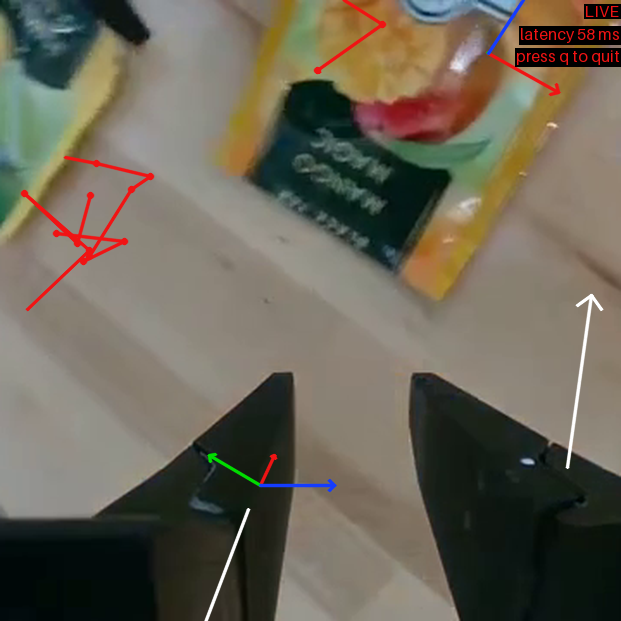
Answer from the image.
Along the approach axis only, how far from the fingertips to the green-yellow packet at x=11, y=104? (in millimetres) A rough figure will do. 74mm
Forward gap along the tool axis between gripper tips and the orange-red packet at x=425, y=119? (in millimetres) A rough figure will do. 27mm
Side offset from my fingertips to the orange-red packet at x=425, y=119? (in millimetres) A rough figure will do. 13mm to the right
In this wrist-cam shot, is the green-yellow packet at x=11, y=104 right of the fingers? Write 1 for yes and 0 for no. 0
